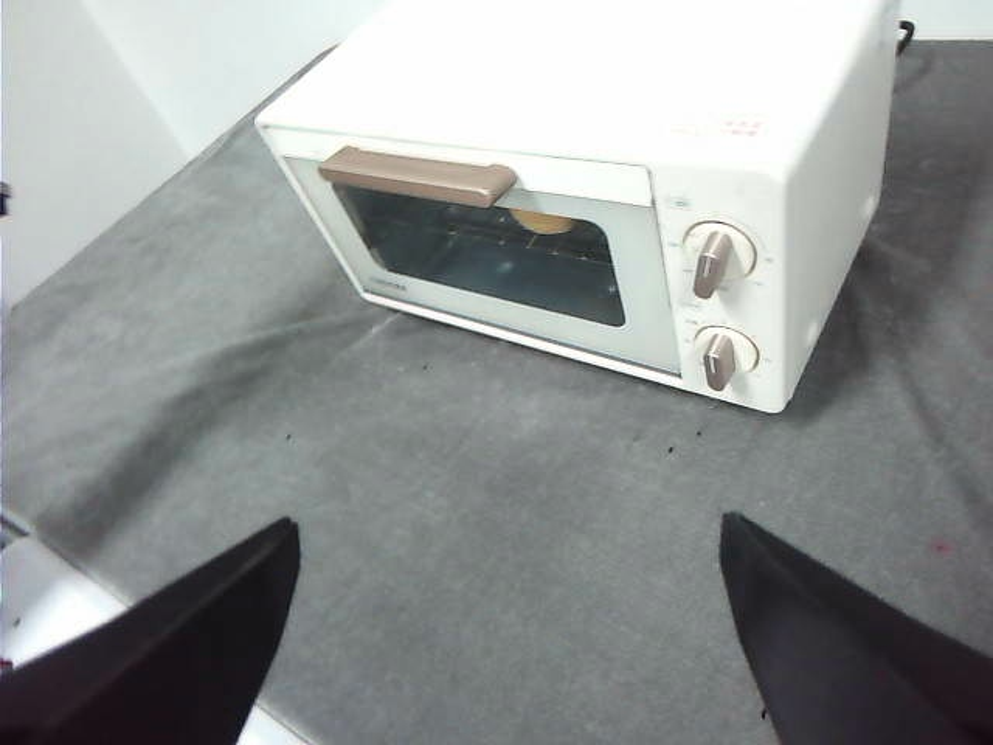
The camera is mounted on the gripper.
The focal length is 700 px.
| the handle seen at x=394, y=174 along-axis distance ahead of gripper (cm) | 32.5 |
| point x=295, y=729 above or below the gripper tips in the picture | below |
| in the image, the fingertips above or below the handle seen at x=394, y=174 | below |
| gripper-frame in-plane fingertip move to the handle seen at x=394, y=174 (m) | left: 0.068; up: 0.030 |
